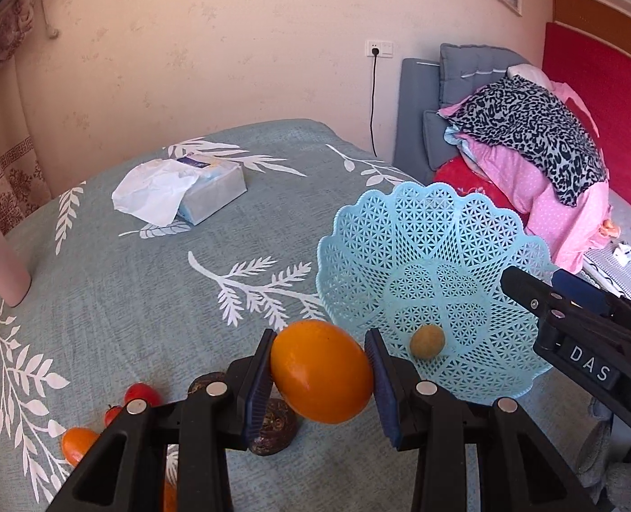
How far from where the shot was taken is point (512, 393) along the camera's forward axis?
5.04 inches

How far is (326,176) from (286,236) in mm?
135

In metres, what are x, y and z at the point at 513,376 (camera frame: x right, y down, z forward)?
(0.142, 0.085, 0.147)

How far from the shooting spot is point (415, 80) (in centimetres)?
116.7

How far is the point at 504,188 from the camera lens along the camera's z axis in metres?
1.025

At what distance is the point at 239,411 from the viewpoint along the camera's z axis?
68 millimetres

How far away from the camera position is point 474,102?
3.628 ft

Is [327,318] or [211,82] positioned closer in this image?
[327,318]

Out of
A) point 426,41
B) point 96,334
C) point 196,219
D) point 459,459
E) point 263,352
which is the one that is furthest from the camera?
point 426,41

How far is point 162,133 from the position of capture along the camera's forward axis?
0.841m

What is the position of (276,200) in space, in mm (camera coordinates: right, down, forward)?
(-49, -70, 341)

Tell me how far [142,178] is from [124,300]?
0.493 ft

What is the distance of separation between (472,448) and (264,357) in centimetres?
16.5

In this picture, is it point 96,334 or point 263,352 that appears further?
point 96,334

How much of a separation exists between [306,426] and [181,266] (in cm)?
19.7

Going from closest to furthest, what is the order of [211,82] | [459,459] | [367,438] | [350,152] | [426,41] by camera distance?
[459,459]
[367,438]
[350,152]
[211,82]
[426,41]

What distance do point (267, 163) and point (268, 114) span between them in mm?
765

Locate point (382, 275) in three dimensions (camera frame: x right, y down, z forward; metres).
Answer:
(0.062, 0.018, 0.250)

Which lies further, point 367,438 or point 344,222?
point 344,222

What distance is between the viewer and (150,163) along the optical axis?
30.9 cm

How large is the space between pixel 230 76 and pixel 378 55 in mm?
730

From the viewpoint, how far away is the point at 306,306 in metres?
0.233

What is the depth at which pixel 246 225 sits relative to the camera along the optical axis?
30.7 cm
